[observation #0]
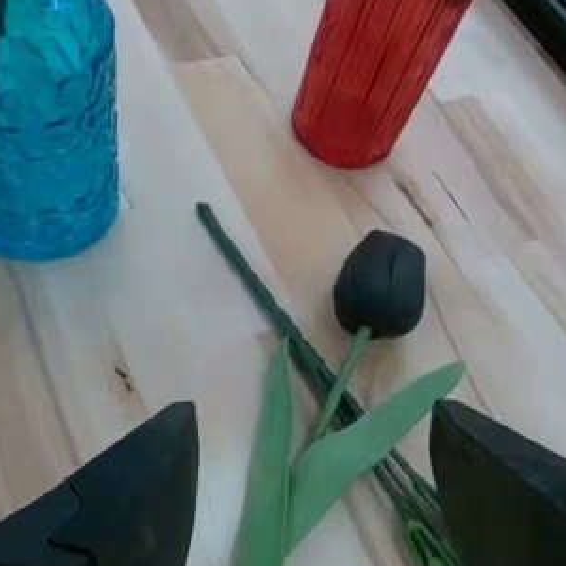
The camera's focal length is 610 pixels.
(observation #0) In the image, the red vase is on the right.
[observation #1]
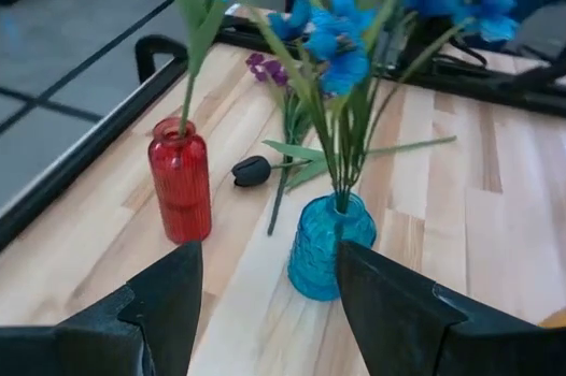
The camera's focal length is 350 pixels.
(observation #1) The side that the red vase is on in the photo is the left.
